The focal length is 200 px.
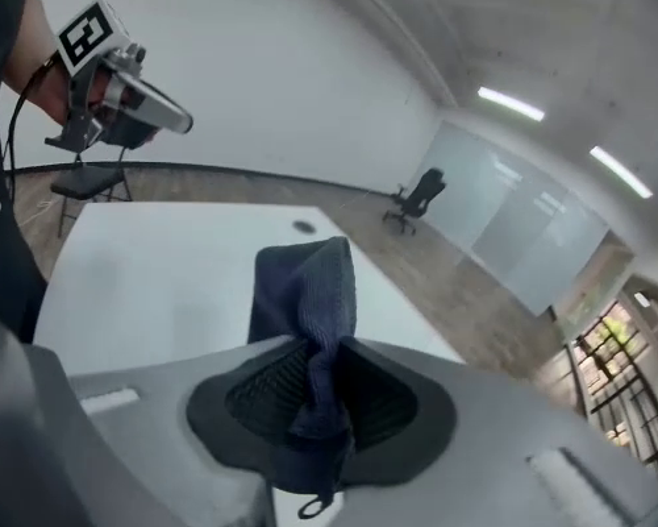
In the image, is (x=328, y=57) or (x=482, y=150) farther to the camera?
(x=482, y=150)

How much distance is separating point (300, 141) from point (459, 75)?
3683mm

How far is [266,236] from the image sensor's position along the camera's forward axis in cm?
41.1

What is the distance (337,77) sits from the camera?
1997 mm

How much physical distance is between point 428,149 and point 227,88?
4128 mm

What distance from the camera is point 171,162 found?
1754mm

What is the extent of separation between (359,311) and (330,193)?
2986 millimetres

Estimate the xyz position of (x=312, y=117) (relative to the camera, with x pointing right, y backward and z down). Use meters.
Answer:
(-0.220, -2.286, -1.987)

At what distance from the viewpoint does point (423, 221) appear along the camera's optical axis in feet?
13.06

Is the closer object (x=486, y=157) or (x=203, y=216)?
(x=203, y=216)

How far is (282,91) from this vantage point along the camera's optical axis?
6.069 ft

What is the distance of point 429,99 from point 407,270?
3603 mm

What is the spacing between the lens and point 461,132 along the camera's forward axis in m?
3.18

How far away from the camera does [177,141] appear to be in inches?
64.38

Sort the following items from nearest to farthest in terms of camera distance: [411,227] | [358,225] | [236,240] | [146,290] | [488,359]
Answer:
[146,290], [236,240], [488,359], [358,225], [411,227]

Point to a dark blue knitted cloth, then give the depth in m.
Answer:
(308,290), 0.099 m

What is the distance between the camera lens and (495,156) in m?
2.84

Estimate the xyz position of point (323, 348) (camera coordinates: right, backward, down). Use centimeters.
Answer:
(-0.3, -10.1, 4.5)
